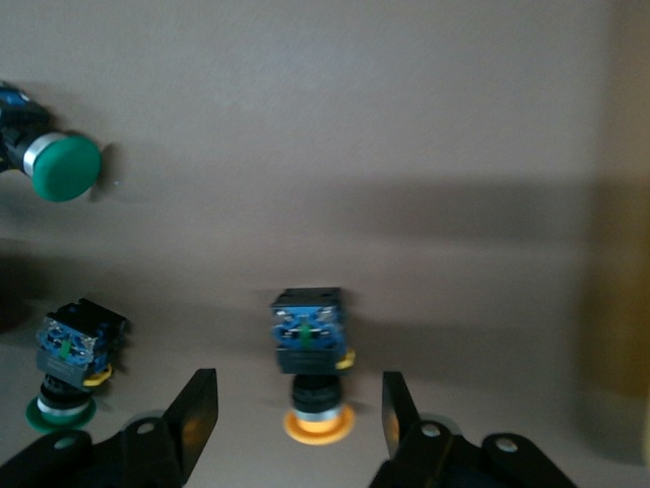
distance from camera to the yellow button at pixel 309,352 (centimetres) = 19.6
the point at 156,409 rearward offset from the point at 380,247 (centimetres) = 5.3
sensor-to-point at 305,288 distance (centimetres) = 21.8
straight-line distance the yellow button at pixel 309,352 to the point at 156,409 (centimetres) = 13.4
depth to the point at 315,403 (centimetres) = 20.3
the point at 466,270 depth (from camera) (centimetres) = 20.3
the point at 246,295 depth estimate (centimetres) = 22.7
